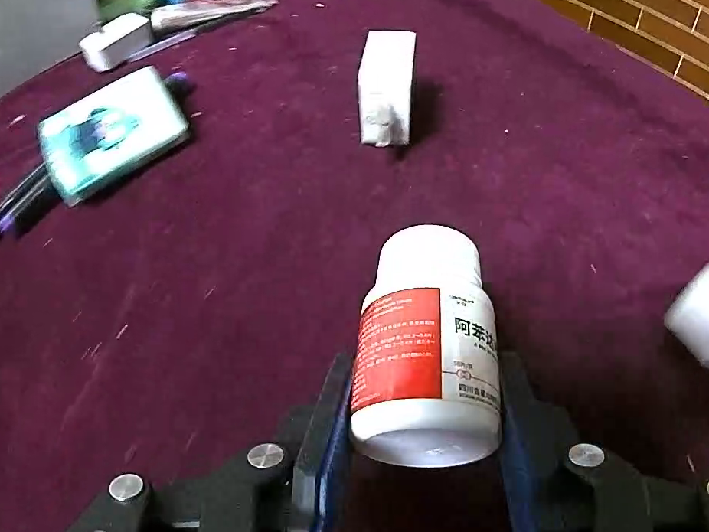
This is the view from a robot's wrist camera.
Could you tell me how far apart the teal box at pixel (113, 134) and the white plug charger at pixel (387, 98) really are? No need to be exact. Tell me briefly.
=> 15 centimeters or so.
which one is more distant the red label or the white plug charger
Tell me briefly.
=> Farther: the white plug charger
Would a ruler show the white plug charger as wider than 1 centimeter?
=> yes
